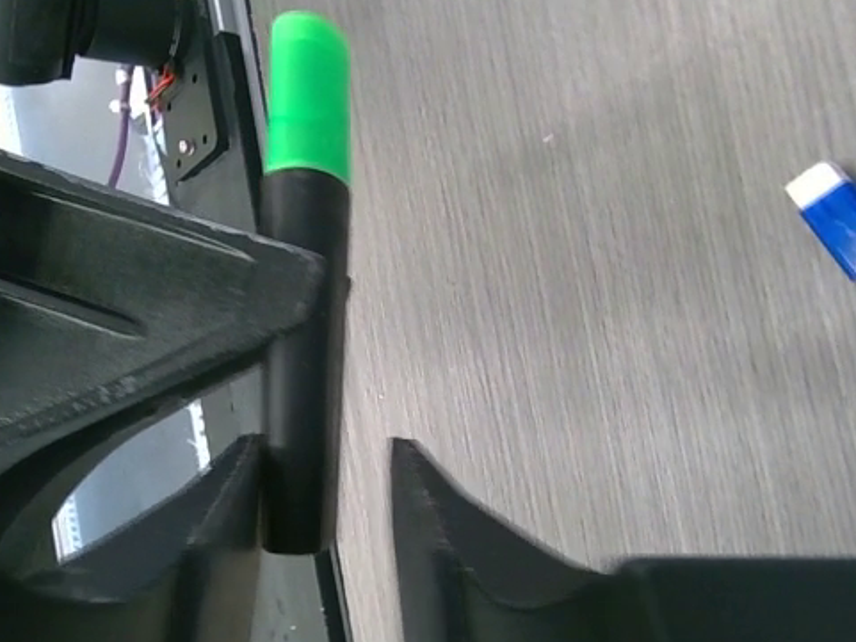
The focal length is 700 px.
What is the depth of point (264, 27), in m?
0.39
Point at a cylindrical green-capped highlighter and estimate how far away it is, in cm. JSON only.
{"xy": [306, 200], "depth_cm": 13.0}
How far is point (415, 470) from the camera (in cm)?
11.8
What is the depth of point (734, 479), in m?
0.21
